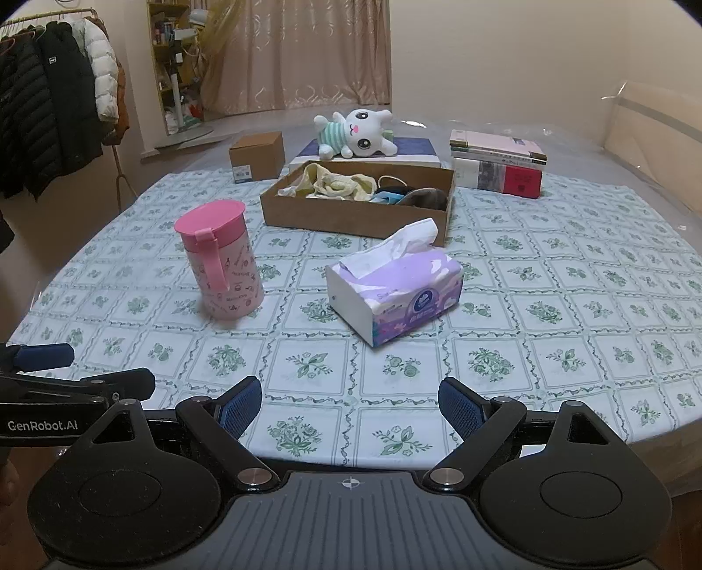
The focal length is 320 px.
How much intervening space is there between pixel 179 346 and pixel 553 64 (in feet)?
6.135

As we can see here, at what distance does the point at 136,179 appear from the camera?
1576 millimetres

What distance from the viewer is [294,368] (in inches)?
13.87

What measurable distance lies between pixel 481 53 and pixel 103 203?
81.35 inches

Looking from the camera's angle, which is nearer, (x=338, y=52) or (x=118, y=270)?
(x=118, y=270)

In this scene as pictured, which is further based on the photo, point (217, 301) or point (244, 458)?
point (217, 301)

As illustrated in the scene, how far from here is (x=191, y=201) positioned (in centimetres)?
74.1

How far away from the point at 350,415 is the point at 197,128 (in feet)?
7.068

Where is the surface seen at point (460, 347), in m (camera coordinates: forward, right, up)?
(0.353, 0.124, -0.050)

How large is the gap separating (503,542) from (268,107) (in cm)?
254.2

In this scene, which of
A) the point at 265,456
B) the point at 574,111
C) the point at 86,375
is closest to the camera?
the point at 265,456

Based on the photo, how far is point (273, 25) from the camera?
1606 millimetres

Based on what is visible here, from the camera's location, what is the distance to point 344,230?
0.555 m

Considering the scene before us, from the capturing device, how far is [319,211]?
1.787 feet

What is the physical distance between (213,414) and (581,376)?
378 millimetres

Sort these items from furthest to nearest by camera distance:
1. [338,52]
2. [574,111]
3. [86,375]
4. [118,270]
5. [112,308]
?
1. [338,52]
2. [574,111]
3. [118,270]
4. [112,308]
5. [86,375]

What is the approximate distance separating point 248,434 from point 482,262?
0.402m

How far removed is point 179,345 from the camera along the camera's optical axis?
382 mm

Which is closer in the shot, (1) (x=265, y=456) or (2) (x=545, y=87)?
(1) (x=265, y=456)

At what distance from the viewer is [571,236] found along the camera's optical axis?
1.731ft

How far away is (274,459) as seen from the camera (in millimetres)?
268

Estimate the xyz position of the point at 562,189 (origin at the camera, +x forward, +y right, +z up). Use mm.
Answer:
(720, 577, 310)

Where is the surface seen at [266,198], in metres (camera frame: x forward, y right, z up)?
(0.566, -0.153, 0.190)
